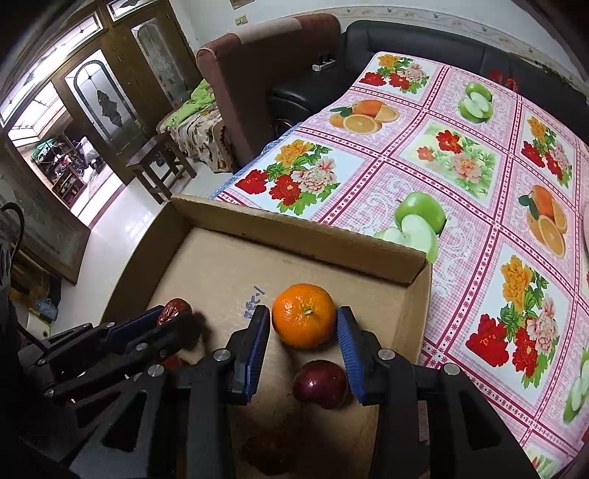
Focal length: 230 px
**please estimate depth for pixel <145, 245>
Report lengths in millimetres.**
157 mm

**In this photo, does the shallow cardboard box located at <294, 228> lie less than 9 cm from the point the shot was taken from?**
no

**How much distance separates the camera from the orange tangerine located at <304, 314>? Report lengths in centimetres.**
11.0 cm

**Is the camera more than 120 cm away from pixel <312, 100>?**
no

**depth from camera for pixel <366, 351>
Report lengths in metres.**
0.079 m

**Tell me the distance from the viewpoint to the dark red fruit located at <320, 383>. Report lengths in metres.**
0.098 m

